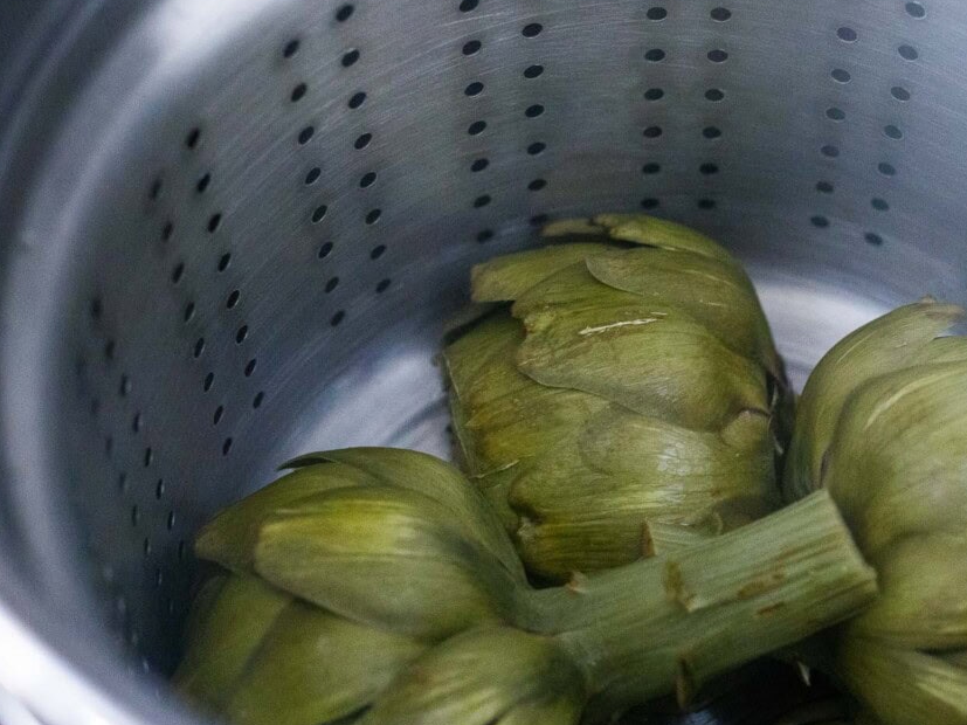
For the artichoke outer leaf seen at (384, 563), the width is 3 cm.
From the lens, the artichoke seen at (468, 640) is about 42 cm away.
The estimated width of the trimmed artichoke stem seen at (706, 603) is 3 cm.
